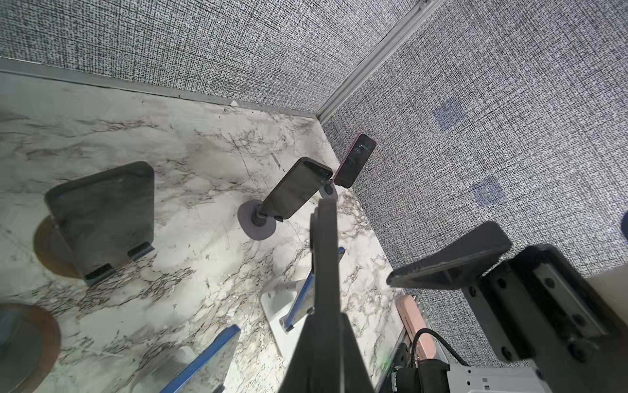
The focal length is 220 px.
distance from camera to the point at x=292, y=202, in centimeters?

Roughly 40.3 centimeters from the viewpoint.

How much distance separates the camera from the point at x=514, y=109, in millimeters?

I'd say 553 millimeters.

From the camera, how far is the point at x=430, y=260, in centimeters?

14.5 centimeters from the camera.

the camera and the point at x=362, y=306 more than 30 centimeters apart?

Yes.

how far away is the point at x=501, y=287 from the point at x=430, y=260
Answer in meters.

0.070 meters or so.

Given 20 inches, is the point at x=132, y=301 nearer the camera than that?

Yes.

